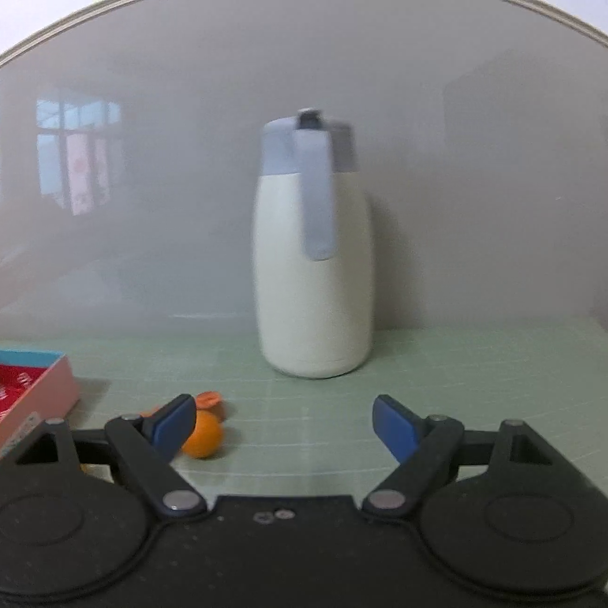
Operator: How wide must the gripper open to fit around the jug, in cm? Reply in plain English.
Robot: That'd be about 12.2 centimetres.
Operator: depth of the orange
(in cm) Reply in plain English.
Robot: 25.1 centimetres or so.
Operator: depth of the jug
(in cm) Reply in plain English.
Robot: Looks like 32.0 centimetres.
